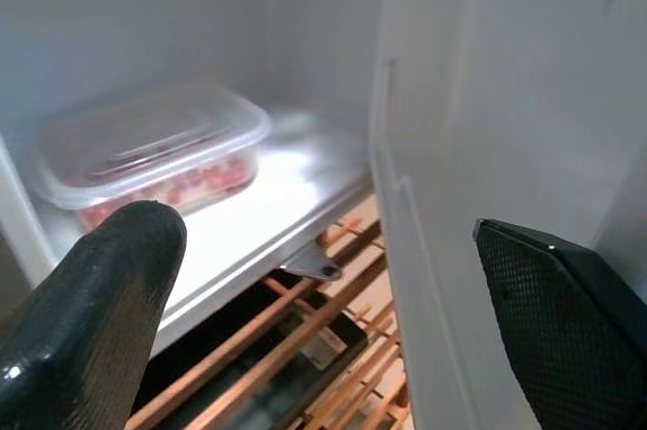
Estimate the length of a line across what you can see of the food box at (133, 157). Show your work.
Actual size ≈ 17.9 cm
Endpoints: (27, 173), (262, 138)
Size in the image = √((262 − 27)² + (173 − 138)²) = 238 px
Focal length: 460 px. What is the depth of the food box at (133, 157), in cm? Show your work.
Distance = focal length × actual size ÷ size in the image = 460 × 17.9 ÷ 238 = 34.6 cm
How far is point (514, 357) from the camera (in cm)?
8.5
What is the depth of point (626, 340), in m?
0.06
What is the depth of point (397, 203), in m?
0.30
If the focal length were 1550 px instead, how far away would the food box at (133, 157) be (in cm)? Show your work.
Distance = focal length × actual size ÷ size in the image = 1550 × 17.9 ÷ 238 = 116.6 cm
